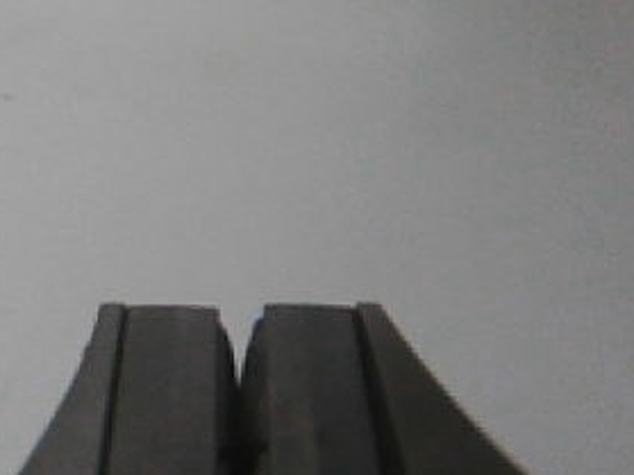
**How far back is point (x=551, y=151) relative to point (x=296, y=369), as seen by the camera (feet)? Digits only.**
6.3

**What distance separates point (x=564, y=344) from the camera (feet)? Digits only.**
5.2

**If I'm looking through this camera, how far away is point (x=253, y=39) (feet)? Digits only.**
7.6

